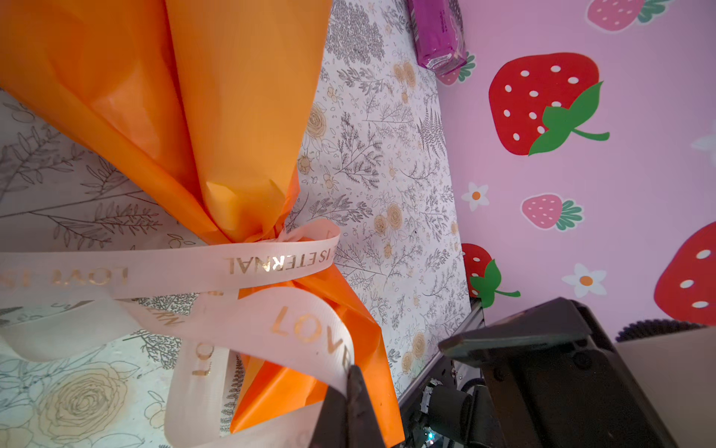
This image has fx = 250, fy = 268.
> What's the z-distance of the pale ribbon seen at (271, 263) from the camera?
It's 157 mm away.
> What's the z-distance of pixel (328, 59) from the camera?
It's 319 mm away.
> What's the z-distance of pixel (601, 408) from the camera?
It's 118 mm away.
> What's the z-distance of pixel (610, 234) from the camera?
It's 445 mm away.
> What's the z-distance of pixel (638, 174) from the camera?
It's 411 mm away.
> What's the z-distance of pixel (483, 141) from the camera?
It's 561 mm away.
